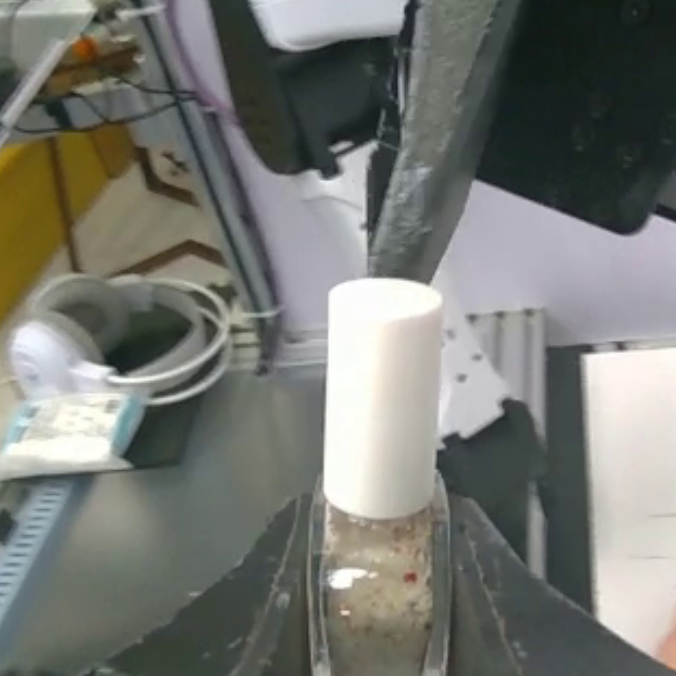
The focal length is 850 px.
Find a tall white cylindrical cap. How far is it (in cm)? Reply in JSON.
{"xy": [381, 320], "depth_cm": 10.7}
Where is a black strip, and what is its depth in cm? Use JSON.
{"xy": [566, 496], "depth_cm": 70.0}
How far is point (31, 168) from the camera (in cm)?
281.1
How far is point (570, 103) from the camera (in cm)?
16.6
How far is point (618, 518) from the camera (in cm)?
67.1
